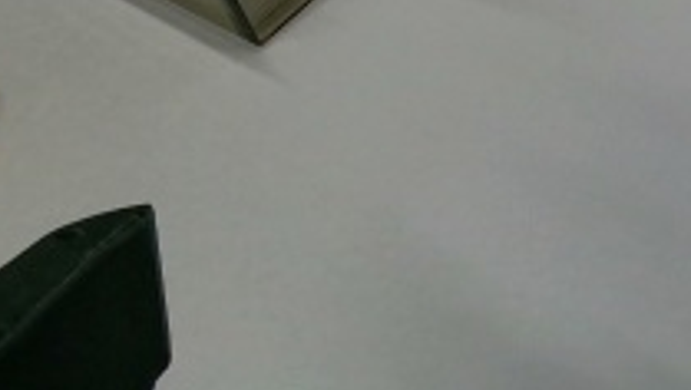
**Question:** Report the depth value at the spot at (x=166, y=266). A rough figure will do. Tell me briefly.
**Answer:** Approximately 18 centimetres.

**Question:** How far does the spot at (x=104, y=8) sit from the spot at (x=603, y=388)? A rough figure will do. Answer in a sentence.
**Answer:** My estimate is 21 centimetres.

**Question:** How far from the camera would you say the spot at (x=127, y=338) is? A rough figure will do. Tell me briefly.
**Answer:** About 8 centimetres from the camera.

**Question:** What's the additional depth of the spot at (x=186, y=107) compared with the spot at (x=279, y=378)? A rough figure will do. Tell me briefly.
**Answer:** About 6 centimetres.

